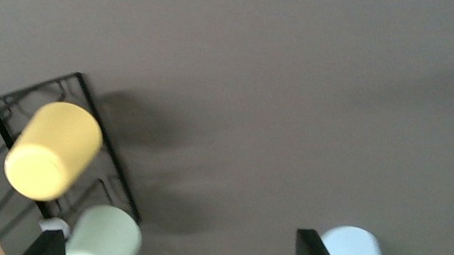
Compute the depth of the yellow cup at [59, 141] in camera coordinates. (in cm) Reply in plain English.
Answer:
The yellow cup at [59, 141] appears at a camera distance of 37.5 cm.
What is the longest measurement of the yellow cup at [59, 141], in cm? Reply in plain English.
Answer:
Along its longest axis, the yellow cup at [59, 141] measures 10.7 cm.
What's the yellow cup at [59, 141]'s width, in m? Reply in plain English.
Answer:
The estimated width of the yellow cup at [59, 141] is 0.070 m.
